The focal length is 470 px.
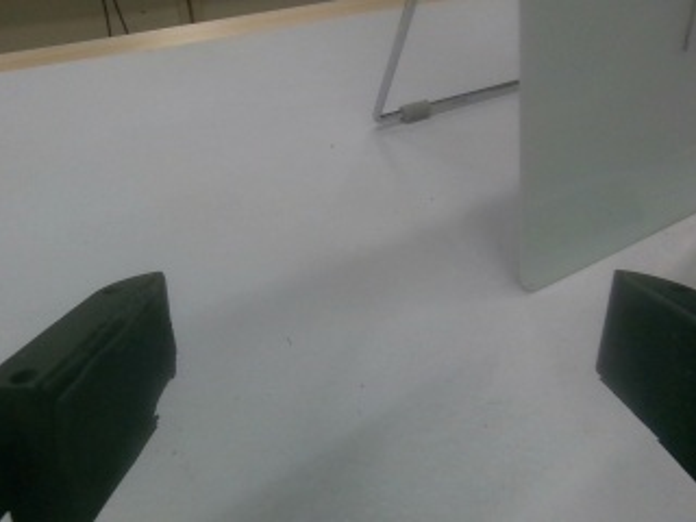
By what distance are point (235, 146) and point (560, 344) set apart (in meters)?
0.201

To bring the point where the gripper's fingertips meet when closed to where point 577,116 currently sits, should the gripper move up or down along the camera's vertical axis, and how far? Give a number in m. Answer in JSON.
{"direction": "up", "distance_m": 0.060}

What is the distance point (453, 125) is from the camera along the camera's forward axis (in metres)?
0.293

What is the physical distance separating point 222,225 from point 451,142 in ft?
0.464

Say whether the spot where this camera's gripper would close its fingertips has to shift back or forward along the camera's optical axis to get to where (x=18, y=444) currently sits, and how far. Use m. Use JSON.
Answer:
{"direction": "back", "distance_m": 0.057}

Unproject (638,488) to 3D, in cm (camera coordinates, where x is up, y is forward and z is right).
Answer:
(-7.0, 14.5, 8.9)

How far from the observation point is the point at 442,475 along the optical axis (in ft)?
0.484

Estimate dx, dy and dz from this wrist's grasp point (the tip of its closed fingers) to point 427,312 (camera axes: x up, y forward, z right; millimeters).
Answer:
(-13, 78, 24)

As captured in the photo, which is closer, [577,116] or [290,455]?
[290,455]

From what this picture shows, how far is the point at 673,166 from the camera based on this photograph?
0.694ft

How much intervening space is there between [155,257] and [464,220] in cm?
14.7

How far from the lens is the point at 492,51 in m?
0.368

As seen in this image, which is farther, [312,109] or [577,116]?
[312,109]

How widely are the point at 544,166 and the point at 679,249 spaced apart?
0.315 feet

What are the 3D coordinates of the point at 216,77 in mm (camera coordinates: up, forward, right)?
(132, 335, -94)

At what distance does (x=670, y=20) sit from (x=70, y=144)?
30.4cm

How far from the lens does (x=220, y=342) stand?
7.07 inches

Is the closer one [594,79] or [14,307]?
[594,79]

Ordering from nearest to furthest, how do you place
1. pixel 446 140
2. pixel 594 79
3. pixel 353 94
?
pixel 594 79
pixel 446 140
pixel 353 94

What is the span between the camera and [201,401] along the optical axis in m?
0.163

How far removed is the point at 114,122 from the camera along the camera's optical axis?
0.963 ft

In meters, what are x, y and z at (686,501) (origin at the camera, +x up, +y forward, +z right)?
(-0.072, 0.143, 0.102)

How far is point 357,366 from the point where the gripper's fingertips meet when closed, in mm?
68

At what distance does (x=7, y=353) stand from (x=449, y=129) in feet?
0.822

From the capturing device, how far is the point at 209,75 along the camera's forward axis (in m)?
0.339

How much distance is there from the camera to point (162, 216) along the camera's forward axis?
0.764 ft

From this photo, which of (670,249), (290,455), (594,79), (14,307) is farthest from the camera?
(670,249)
